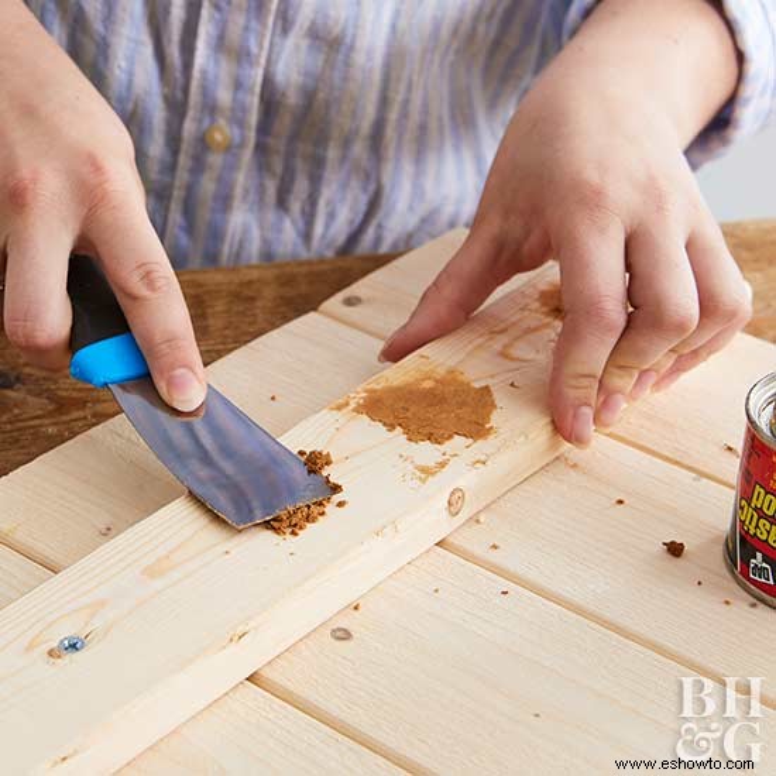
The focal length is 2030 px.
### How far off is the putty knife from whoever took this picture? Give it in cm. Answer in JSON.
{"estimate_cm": 83.0}

